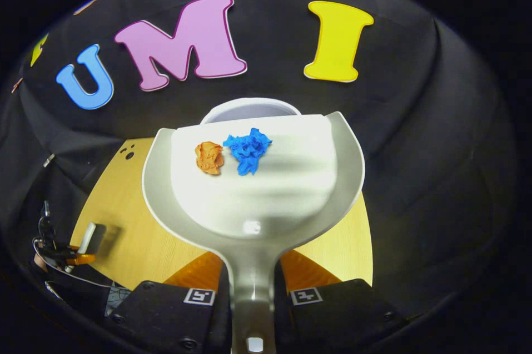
* **the orange scrap located at (209, 157) aperture needed (millimetres):** 27
* **range the dustpan located at (283, 196) to the blue scrap located at (247, 150) (millimetres):** 59
